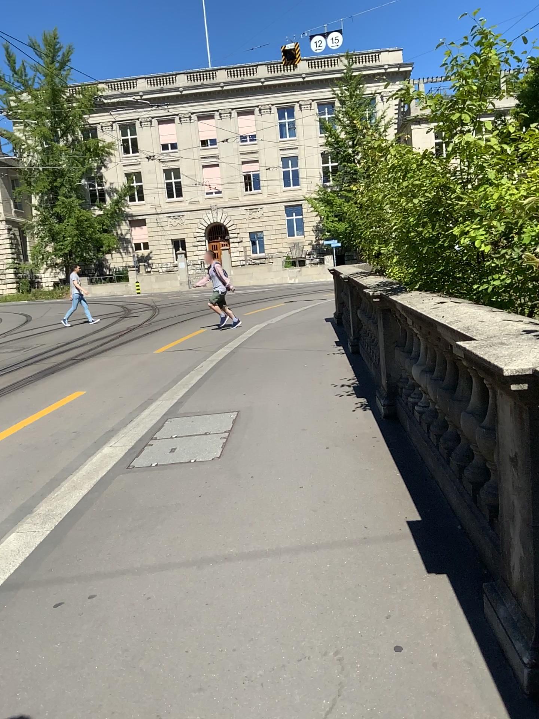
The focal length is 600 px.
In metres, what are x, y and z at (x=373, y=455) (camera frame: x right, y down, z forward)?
(0.72, 0.69, 4.22)

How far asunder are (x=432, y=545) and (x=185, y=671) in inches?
50.0

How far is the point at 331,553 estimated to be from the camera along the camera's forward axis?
285cm

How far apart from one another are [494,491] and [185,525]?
1667 millimetres

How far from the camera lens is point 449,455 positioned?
10.5ft

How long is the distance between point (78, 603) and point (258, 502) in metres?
1.19

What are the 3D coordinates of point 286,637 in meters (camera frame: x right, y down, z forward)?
(0.06, 1.06, 2.27)

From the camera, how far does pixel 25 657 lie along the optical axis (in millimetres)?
2354

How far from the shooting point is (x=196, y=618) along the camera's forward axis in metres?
2.46

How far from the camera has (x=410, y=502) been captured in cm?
333

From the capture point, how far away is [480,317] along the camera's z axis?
2.54 m

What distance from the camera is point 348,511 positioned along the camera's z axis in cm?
329

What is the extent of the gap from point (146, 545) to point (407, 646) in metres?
1.54

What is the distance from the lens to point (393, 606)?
238cm

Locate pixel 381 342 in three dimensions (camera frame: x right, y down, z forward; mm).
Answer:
(922, -122, 4980)

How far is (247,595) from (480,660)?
972 millimetres

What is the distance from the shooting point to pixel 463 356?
227cm
